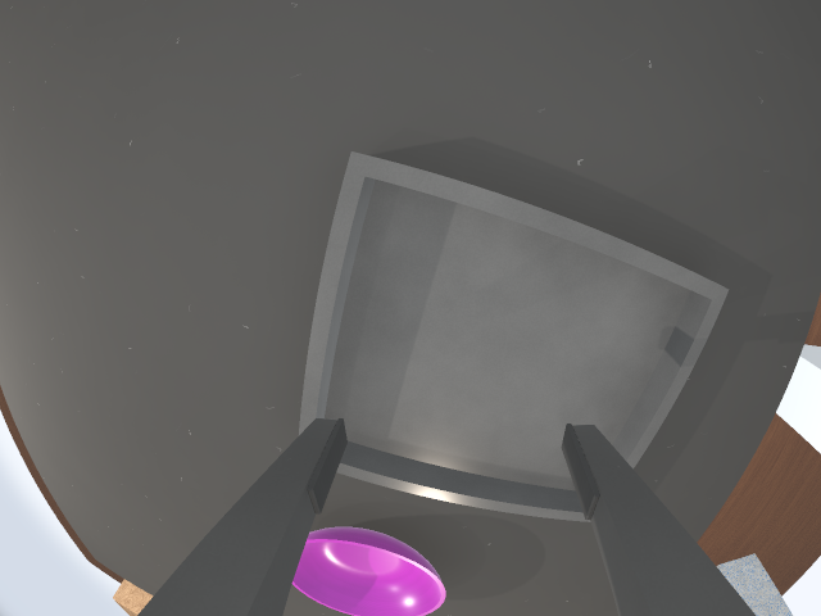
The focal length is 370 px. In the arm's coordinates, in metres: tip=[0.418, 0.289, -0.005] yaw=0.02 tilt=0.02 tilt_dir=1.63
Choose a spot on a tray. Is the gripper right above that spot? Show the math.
Tray: pixel (490, 340)
Going straight down, the gripper lands at: (456, 355)
Offset right in the picture ≈ 0.015 m
Offset up in the picture ≈ 0.007 m
Picture right, in the arm's axes = (cos(yaw), sin(yaw)) = (cos(0.02), sin(0.02)) = (1.000, 0.020)
Picture up, in the arm's axes = (-sin(yaw), cos(yaw)) = (-0.020, 1.000)
Move = offset right * picture right + offset up * picture up = 0.015 * (1.000, 0.020) + 0.007 * (-0.020, 1.000) = (0.015, 0.007) m
Target = tip + move = (0.418, 0.289) + (0.015, 0.007) = (0.433, 0.296) m
Distance to move = sqrt(0.015^2 + 0.007^2) = 0.017 m
Lined up (within 0.02 m)? 0.017 < 0.02, so yes
